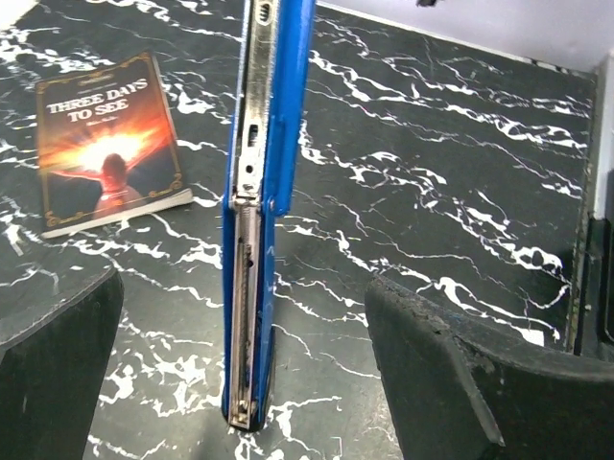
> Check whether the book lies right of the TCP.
No
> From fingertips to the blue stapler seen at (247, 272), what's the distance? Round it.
5 cm
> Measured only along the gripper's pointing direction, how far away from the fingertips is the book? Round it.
25 cm
